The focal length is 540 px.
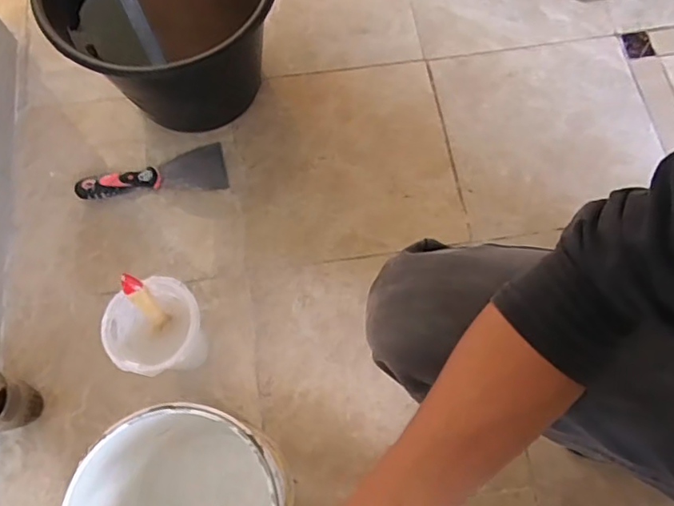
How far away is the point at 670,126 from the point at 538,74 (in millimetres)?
193

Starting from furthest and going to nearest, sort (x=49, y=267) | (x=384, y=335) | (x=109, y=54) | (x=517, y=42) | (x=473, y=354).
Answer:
(x=109, y=54)
(x=517, y=42)
(x=49, y=267)
(x=384, y=335)
(x=473, y=354)

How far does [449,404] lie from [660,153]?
23.18 inches

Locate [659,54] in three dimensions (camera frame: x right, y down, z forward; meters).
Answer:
(0.476, -0.292, 0.795)

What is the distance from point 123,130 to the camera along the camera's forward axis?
75.2cm

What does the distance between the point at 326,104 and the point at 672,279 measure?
57.7cm

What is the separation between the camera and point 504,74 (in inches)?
31.10

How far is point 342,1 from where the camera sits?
0.825 metres

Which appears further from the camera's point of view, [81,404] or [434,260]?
[81,404]

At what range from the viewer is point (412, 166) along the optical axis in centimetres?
74.1

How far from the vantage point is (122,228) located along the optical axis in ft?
2.309

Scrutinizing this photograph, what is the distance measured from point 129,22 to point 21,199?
3.829 feet

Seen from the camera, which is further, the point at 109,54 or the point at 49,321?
the point at 109,54

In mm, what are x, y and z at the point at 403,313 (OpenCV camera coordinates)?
(49, 45, 397)

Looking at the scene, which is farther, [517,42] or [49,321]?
[517,42]

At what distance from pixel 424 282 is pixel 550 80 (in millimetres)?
533

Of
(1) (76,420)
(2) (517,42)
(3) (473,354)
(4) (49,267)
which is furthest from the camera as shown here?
(2) (517,42)

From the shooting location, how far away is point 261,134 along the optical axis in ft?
2.480

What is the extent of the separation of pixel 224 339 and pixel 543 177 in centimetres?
47.7

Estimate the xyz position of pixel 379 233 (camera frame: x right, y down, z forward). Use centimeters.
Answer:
(5.6, -2.6, 71.3)

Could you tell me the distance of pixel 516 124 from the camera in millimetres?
768

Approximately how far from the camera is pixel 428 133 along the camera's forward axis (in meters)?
0.756

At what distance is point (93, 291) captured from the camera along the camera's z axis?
684 mm
